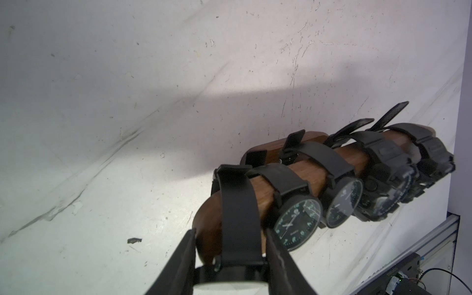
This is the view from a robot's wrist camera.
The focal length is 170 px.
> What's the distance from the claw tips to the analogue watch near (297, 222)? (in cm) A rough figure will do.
My estimate: 4 cm.
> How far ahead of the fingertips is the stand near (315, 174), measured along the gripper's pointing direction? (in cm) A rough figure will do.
3 cm.
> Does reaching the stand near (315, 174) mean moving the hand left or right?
Hmm, right.
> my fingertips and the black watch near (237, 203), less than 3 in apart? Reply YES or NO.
YES
